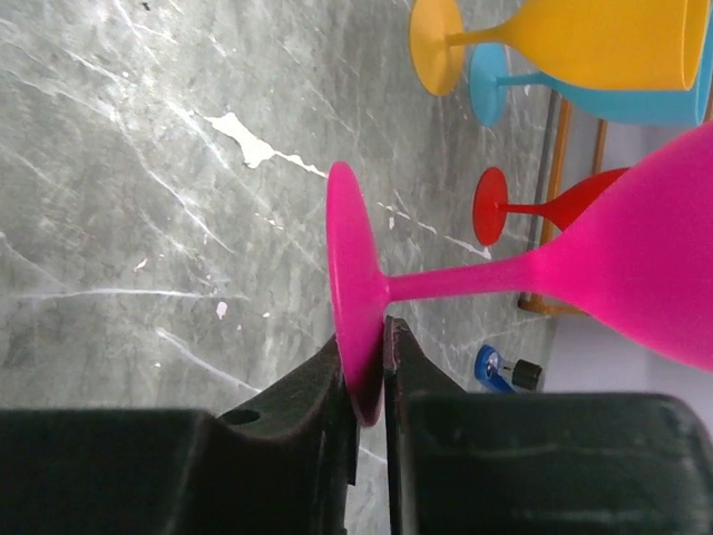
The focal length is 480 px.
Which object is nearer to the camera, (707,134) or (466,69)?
(707,134)

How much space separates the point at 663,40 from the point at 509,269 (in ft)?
0.60

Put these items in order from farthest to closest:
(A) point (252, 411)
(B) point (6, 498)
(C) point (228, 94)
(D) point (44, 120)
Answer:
(C) point (228, 94)
(D) point (44, 120)
(A) point (252, 411)
(B) point (6, 498)

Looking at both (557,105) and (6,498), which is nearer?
(6,498)

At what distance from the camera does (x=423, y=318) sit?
392 mm

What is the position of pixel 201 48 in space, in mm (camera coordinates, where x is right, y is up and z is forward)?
(-67, 95, 214)

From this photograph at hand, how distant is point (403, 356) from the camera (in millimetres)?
108

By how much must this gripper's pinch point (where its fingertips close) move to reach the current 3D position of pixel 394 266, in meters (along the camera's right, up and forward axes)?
(0.022, 0.018, 0.200)

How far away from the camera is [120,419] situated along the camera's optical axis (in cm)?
3.5

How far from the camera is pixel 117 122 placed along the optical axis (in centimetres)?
19.3

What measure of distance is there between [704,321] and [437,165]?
0.28 meters

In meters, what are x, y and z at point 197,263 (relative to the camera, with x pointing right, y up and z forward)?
(-0.072, 0.002, 0.228)

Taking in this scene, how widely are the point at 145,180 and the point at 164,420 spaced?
190 millimetres

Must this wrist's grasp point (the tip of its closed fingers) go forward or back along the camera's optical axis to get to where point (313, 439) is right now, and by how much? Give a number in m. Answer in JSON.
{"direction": "back", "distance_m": 0.086}

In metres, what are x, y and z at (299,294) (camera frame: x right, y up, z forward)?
(-0.032, -0.016, 0.281)

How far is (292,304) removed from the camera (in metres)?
0.28

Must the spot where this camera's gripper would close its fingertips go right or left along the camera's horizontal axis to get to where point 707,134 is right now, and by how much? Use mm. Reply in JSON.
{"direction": "right", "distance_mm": 85}

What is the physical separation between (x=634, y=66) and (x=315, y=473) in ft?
0.91

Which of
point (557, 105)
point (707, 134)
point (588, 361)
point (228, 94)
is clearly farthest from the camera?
point (588, 361)

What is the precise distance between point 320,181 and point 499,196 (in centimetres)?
24.3

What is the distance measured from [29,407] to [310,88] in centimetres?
19.4

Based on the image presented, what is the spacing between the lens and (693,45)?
27.4cm

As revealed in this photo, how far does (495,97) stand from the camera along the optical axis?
1.382 ft

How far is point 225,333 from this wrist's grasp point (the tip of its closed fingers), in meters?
0.12

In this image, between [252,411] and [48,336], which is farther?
[48,336]

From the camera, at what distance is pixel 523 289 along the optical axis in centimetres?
13.7

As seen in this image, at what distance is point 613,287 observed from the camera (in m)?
0.12
